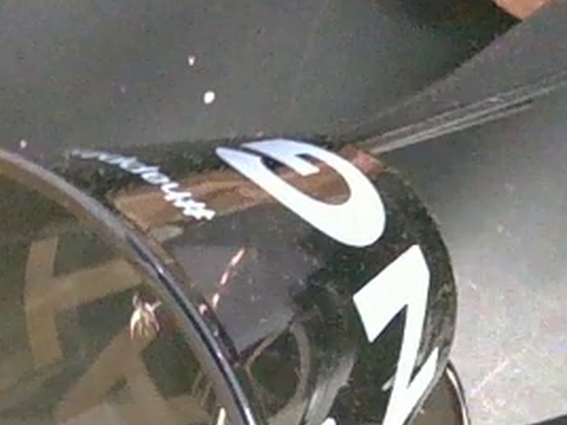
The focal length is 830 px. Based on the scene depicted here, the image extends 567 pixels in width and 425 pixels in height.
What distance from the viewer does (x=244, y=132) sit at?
0.358 meters

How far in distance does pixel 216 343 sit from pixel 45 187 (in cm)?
2.9

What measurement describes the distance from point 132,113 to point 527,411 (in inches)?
8.45

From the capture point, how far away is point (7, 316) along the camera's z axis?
0.504 feet

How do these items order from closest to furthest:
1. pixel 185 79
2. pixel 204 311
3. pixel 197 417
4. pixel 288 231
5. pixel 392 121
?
pixel 204 311, pixel 288 231, pixel 197 417, pixel 392 121, pixel 185 79

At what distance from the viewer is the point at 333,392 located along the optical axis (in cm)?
11.1

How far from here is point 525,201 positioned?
37.2cm

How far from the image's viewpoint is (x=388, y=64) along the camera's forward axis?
371 mm

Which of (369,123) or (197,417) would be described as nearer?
(197,417)

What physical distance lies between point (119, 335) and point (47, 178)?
0.068 metres

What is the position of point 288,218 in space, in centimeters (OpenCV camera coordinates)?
(0.1, 0.1, 12.1)

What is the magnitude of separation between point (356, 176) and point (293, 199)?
2.4 centimetres

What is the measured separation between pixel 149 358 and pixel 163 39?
0.221 metres

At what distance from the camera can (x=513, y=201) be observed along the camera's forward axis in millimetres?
371

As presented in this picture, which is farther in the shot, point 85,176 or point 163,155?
point 163,155

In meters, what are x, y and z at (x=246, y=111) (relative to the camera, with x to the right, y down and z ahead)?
(-0.016, -0.043, 0.360)

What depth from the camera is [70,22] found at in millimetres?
354

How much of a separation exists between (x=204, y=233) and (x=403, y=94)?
10.91 inches

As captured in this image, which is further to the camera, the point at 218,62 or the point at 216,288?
the point at 218,62

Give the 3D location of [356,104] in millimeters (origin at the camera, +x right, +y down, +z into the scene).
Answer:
(32, -47, 367)

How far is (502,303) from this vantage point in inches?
14.38

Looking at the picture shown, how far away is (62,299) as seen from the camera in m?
0.157

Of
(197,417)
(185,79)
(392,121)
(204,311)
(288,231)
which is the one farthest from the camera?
(185,79)
